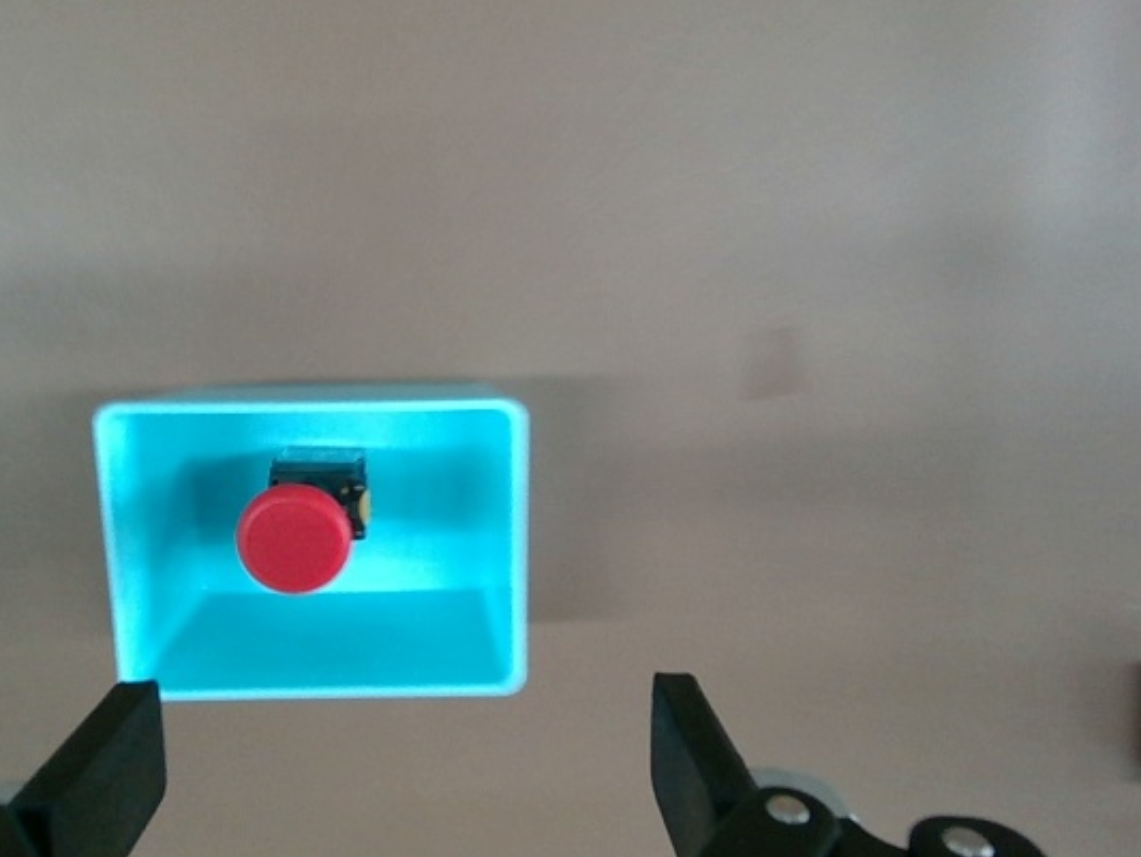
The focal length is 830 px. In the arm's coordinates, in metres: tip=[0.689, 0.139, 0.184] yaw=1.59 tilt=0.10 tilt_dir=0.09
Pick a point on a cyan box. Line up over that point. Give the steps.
Cyan box: at (422, 611)
Where the gripper would land: (437, 446)
Gap right in the image ≈ -0.007 m
Gap up in the image ≈ -0.068 m
Image right, in the arm's axes = (cos(yaw), sin(yaw)) = (cos(1.59), sin(1.59)) = (-0.019, 1.000)
Image up, in the arm's axes = (-sin(yaw), cos(yaw)) = (-1.000, -0.019)
Move = gap right * image right + gap up * image up = -0.007 * (-0.019, 1.000) + (-0.068) * (-1.000, -0.019) = (0.068, -0.006) m
New position = tip + move = (0.689, 0.139) + (0.068, -0.006) = (0.757, 0.133) m
Distance to move = sqrt(0.068^2 + (-0.006)^2) = 0.068 m
Lined up already (within 0.02 m)? 0.068 >= 0.02, so no
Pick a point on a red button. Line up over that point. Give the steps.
Red button: at (294, 536)
Where the gripper would land: (437, 446)
Gap right in the image ≈ -0.046 m
Gap up in the image ≈ -0.008 m
Image right, in the arm's axes = (cos(yaw), sin(yaw)) = (cos(1.59), sin(1.59)) = (-0.019, 1.000)
Image up, in the arm's axes = (-sin(yaw), cos(yaw)) = (-1.000, -0.019)
Move = gap right * image right + gap up * image up = -0.046 * (-0.019, 1.000) + (-0.008) * (-1.000, -0.019) = (0.009, -0.046) m
New position = tip + move = (0.689, 0.139) + (0.009, -0.046) = (0.698, 0.093) m
Distance to move = sqrt(0.009^2 + (-0.046)^2) = 0.047 m
Lined up already (within 0.02 m)? 0.047 >= 0.02, so no
